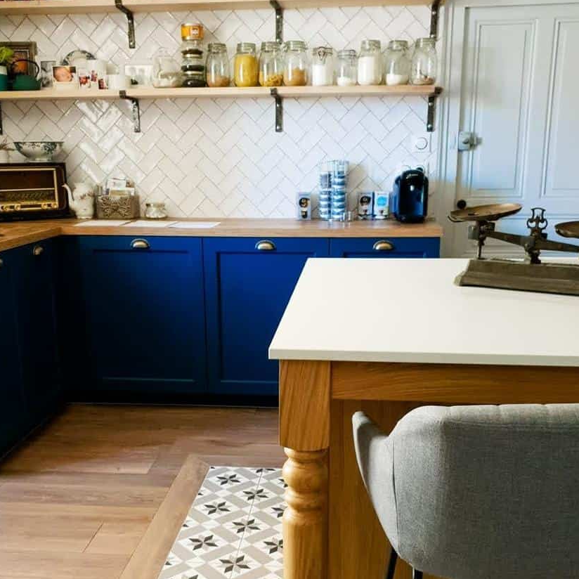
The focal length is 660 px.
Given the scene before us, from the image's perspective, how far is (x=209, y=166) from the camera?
11.8ft

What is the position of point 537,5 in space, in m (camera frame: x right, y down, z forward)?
(1.24, -1.41, 3.34)

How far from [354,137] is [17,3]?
1.81 metres

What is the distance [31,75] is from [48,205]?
711mm

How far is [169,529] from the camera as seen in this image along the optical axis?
7.20 ft

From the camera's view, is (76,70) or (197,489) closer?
(197,489)

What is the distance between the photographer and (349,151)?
352 cm

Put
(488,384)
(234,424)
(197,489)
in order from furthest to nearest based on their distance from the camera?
(234,424)
(197,489)
(488,384)

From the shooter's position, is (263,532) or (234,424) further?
(234,424)

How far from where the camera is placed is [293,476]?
4.23ft

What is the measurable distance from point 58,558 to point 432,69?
2681mm

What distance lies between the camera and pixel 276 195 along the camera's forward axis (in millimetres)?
3596

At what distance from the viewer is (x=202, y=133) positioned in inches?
140

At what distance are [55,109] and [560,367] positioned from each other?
319 cm

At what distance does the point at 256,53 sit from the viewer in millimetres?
3402

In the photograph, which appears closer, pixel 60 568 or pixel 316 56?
pixel 60 568

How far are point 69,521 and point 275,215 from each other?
1950 mm

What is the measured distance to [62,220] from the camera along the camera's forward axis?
11.1 feet

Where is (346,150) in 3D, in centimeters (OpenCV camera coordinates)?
(30, -73, 352)

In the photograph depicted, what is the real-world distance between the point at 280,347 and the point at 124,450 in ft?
5.96

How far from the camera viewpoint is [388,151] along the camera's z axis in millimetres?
3511

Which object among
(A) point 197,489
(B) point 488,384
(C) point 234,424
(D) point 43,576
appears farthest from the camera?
(C) point 234,424

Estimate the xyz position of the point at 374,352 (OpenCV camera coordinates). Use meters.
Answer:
(0.15, 0.11, 1.20)
